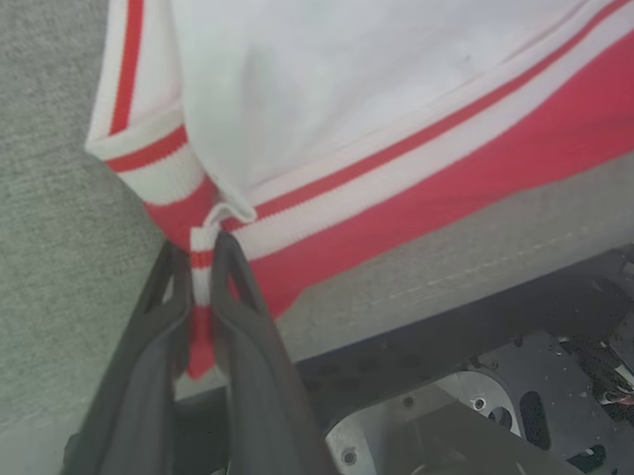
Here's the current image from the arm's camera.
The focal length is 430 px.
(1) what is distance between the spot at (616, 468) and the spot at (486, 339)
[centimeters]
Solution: 20.2
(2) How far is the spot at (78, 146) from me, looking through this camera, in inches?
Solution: 3.7
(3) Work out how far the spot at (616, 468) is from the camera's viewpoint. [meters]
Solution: 0.492
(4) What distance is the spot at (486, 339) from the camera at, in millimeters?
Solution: 443
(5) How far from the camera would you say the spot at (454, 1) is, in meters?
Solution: 0.116
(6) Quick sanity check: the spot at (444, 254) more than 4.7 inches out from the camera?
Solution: Yes.
